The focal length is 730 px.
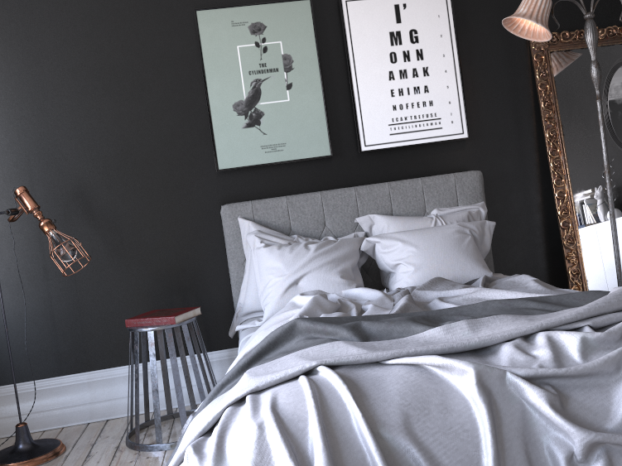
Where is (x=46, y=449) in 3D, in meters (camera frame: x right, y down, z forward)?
(-1.51, 1.24, 4.30)

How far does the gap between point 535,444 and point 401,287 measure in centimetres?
201

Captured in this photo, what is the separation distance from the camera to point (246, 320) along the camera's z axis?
14.9 ft

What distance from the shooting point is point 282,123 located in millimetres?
4915

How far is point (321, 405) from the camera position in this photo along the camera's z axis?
2446 mm

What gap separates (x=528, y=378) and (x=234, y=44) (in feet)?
10.6

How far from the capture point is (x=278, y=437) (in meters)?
2.32

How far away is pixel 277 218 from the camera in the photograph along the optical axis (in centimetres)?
483

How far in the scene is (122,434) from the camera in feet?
14.9

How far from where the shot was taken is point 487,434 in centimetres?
231

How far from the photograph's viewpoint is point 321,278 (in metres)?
4.26

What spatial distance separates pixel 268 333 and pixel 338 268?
3.60ft

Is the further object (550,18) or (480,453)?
(550,18)

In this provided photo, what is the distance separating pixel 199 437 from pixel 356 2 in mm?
3307

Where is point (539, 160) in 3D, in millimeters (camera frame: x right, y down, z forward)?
(1629, -514, 5166)

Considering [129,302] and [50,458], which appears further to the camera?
[129,302]

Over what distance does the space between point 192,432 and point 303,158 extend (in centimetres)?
260

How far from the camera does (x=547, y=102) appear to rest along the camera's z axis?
5.07 m

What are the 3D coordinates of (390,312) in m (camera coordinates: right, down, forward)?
(0.37, 0.37, 3.44)

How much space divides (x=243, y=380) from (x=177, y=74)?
2.74 m

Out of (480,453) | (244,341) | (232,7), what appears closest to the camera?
(480,453)

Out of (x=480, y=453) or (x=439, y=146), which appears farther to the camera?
(x=439, y=146)

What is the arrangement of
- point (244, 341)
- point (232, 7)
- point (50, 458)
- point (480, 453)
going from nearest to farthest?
point (480, 453), point (244, 341), point (50, 458), point (232, 7)
